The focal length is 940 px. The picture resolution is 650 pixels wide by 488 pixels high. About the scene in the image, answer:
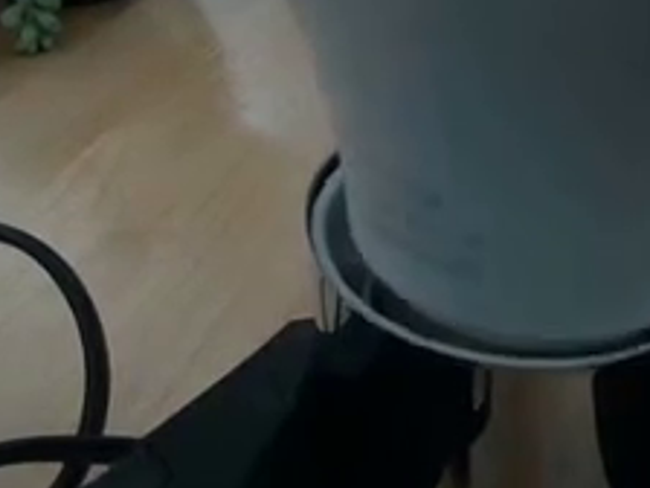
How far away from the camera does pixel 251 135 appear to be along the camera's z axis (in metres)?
0.27

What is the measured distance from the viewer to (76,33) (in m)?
0.33

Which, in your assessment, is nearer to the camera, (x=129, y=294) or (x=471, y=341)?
(x=471, y=341)

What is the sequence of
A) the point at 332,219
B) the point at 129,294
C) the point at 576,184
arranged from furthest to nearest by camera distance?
the point at 129,294 → the point at 332,219 → the point at 576,184

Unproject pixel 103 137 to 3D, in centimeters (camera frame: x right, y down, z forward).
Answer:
(-6.2, -3.0, 27.3)

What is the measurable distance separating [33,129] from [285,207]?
0.291 feet

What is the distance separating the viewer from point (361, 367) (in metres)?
0.09

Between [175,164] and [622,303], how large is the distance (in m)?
0.19

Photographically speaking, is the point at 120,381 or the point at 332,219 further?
the point at 120,381

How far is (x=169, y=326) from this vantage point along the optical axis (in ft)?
0.68

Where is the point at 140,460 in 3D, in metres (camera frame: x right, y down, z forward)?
(-0.014, 0.017, 0.075)

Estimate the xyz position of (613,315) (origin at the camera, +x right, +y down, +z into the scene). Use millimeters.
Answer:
(25, 6, 81)

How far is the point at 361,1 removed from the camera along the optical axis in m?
0.06

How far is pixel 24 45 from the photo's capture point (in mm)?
315

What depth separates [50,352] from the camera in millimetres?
208

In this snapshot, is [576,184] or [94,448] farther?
[94,448]

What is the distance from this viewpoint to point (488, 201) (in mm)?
71

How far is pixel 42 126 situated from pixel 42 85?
2.7 cm

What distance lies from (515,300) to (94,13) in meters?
0.29

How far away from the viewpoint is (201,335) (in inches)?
8.11

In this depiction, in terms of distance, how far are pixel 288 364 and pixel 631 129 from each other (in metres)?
0.04

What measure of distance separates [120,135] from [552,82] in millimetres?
226

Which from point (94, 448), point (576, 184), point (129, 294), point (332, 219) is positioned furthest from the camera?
point (129, 294)
